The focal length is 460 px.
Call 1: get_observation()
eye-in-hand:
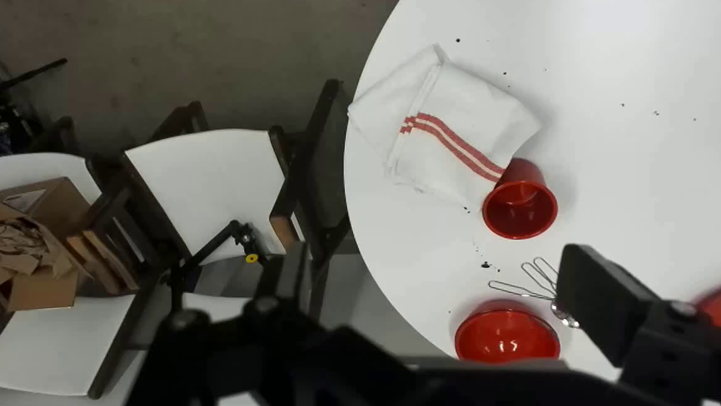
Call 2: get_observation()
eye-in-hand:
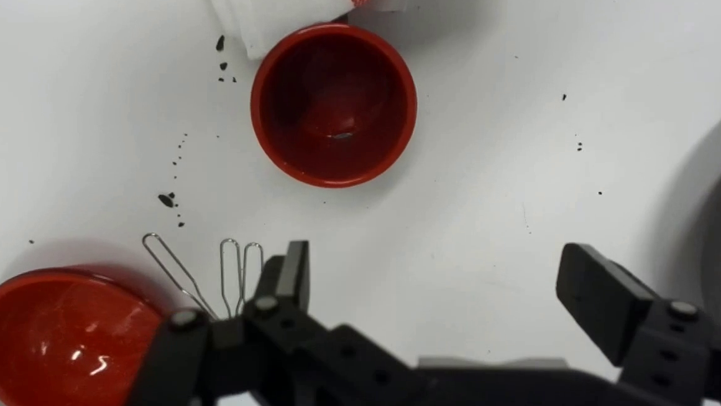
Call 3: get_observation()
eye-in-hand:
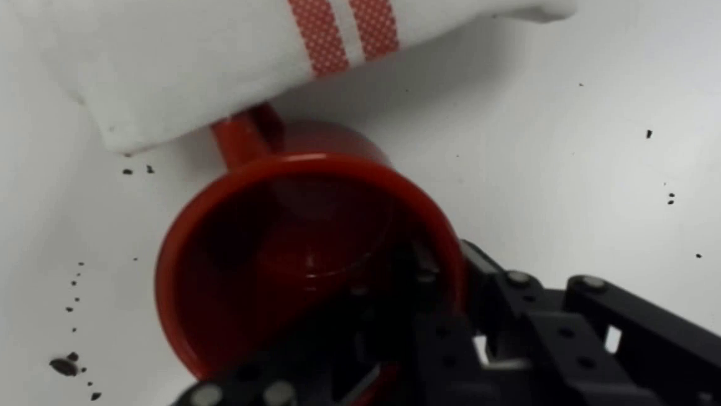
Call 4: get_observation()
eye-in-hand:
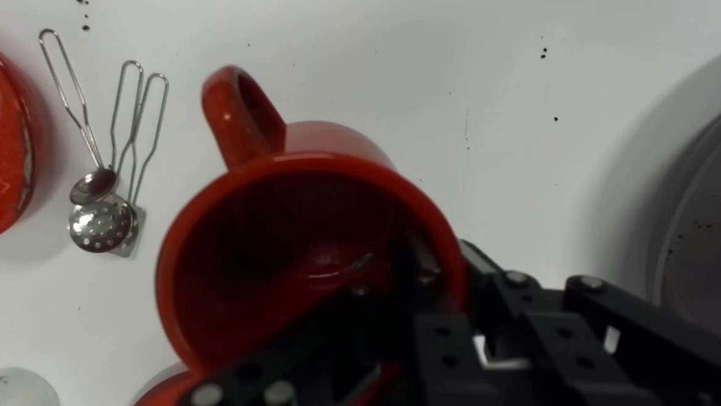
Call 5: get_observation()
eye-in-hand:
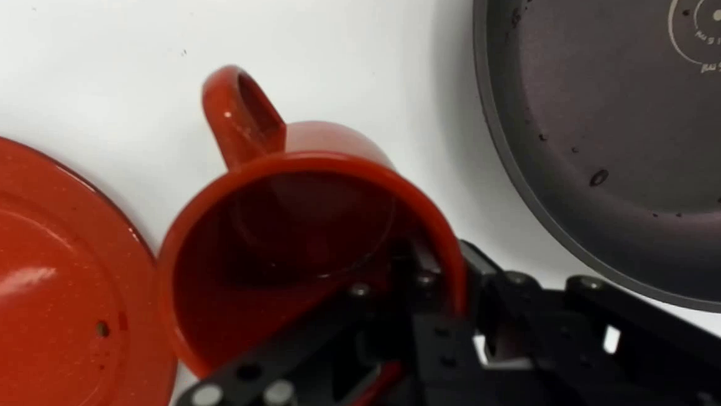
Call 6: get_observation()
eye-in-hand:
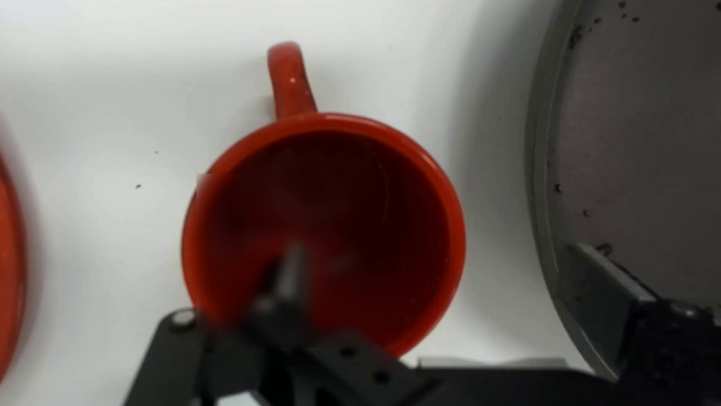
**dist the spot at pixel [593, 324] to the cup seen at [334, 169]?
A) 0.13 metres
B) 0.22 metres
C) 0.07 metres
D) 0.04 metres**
A) 0.13 metres

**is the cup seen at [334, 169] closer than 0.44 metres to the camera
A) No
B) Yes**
B) Yes

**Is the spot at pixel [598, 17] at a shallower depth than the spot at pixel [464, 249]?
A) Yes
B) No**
B) No

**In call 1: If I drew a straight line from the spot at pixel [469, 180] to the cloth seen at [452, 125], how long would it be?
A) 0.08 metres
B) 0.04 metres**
A) 0.08 metres

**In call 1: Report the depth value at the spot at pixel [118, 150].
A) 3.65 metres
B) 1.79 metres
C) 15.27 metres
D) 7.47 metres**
B) 1.79 metres

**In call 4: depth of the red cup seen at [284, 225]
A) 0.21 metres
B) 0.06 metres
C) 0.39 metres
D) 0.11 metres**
A) 0.21 metres

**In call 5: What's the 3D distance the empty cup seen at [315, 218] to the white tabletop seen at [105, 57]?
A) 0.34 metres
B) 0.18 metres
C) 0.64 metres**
B) 0.18 metres

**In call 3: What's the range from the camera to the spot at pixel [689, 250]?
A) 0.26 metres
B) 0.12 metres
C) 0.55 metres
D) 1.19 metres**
A) 0.26 metres

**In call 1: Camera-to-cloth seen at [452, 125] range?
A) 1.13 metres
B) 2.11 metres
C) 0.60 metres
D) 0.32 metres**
C) 0.60 metres

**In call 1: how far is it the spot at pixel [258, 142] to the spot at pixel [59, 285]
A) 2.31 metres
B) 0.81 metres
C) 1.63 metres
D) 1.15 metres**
B) 0.81 metres

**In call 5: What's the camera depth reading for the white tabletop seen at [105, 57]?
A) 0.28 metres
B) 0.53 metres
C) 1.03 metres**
A) 0.28 metres

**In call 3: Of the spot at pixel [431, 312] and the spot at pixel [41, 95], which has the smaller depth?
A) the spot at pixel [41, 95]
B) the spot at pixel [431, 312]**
B) the spot at pixel [431, 312]

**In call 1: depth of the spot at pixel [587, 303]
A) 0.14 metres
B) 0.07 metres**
A) 0.14 metres

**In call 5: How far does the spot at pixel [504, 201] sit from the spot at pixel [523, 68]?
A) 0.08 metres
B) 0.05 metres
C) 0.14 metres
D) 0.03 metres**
A) 0.08 metres

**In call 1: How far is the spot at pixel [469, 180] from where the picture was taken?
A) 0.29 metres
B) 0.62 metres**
B) 0.62 metres

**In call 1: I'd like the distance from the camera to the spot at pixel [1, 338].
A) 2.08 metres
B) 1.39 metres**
B) 1.39 metres

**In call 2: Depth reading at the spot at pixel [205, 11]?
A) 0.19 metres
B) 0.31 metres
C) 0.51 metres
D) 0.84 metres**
B) 0.31 metres

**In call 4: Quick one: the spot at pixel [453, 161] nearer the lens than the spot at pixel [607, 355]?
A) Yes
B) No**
B) No

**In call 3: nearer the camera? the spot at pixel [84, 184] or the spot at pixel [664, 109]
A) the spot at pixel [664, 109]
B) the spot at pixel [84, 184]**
B) the spot at pixel [84, 184]

